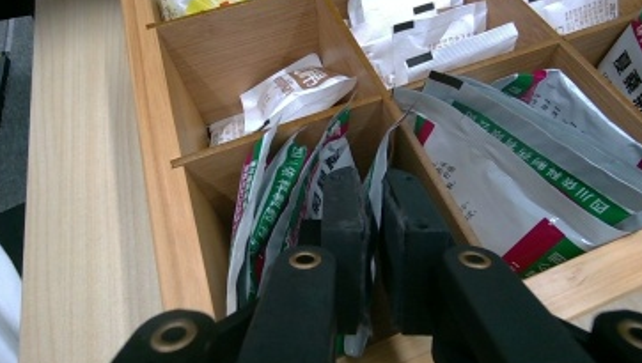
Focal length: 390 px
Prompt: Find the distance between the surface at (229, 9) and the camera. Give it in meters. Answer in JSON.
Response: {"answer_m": 0.16}

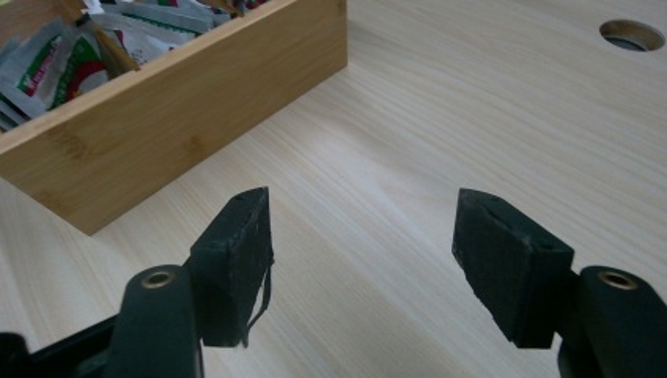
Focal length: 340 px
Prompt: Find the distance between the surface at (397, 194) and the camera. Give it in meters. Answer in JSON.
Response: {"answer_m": 0.22}

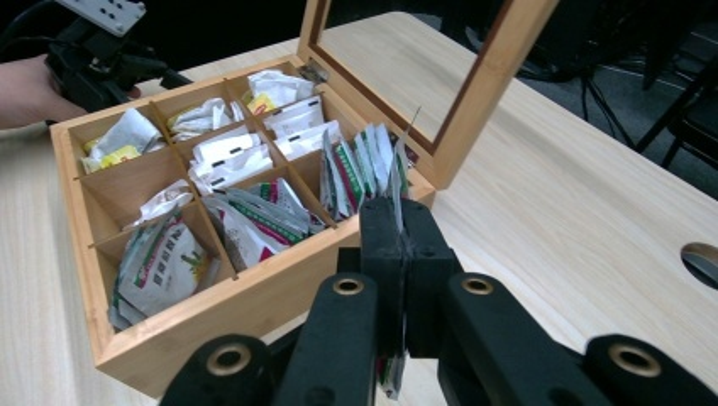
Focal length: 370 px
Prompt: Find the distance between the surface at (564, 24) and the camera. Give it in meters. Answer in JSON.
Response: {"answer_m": 1.50}

